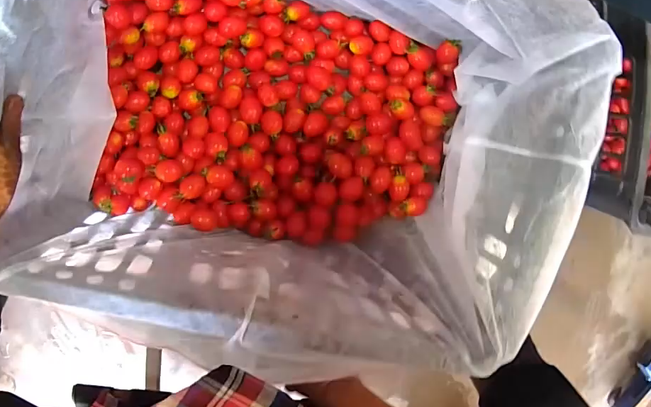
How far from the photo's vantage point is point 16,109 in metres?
0.264

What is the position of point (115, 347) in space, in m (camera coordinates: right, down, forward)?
(-0.320, 0.205, 0.580)

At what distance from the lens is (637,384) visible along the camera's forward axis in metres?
0.777

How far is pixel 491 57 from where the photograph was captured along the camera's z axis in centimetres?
39.9

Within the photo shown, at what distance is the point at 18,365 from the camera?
543 millimetres

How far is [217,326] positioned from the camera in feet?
0.995

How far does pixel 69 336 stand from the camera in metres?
0.558

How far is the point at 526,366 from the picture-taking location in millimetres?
446

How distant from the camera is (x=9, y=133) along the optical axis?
256 mm

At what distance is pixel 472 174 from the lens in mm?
391
